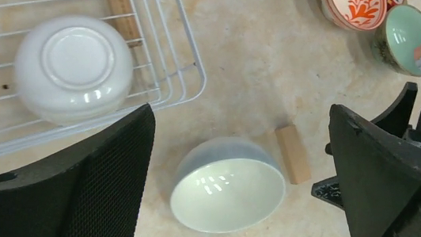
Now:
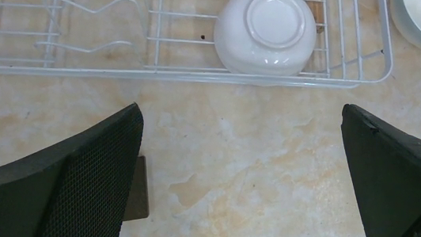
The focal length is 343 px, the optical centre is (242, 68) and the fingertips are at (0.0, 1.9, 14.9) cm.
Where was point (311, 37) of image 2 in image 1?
[125, 62]
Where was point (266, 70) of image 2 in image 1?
[85, 113]
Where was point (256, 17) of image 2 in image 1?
[56, 59]
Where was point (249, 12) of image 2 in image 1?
[45, 57]
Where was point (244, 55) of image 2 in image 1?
[55, 104]
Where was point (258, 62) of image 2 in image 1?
[74, 106]
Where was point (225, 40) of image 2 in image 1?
[27, 93]
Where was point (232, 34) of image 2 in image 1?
[32, 86]
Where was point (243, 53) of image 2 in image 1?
[52, 102]
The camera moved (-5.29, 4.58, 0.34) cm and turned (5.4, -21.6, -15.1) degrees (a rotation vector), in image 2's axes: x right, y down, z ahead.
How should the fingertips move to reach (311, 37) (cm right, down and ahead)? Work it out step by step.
Same point in image 1: (125, 62)
Lens distortion: small
Corrected for the turn = (125, 62) rotated by (-5.4, 21.6, 15.1) degrees = (258, 82)
Disparity in x = 258 - 311 = -53 px
Pixels from centre = 258 - 242 = 16 px
Depth = (focal length × move right - pixels from centre × move ahead) / disparity = (343 × (-5.29) - 16 × 0.34) / (-53) = (-1814.47 - 5.44) / (-53) = -1819.91 / (-53) = 34.3 cm
Right of the camera = (x - centre x) × depth / focal length = (311 - 242) × 34.3 / 343 = 6.9 cm
Down from the camera = (y - centre y) × depth / focal length = (37 - 68) × 34.3 / 343 = -3.1 cm
Offset = (right, down, depth) - fingertips = (6.9, -3.1, 34.3) - (0.0, 1.9, 14.9) = (6.9, -5.0, 19.4) cm
Between the fingers? no
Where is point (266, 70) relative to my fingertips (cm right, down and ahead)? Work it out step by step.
Same point in image 1: (85, 113)
Lens distortion: small
Corrected for the turn = (85, 113) rotated by (-5.4, 21.6, 15.1) degrees = (212, 117)
Disparity in x = 212 - 266 = -54 px
Pixels from centre = 212 - 242 = -30 px
Depth = (focal length × move right - pixels from centre × move ahead) / disparity = (343 × (-5.29) - (-30) × 0.34) / (-54) = (-1814.47 - (-10.2)) / (-54) = -1804.27 / (-54) = 33.4 cm
Right of the camera = (x - centre x) × depth / focal length = (266 - 242) × 33.4 / 343 = 2.3 cm
Down from the camera = (y - centre y) × depth / focal length = (70 - 68) × 33.4 / 343 = 0.2 cm
Offset = (right, down, depth) - fingertips = (2.3, 0.2, 33.4) - (0.0, 1.9, 14.9) = (2.3, -1.7, 18.5) cm
Between the fingers? no
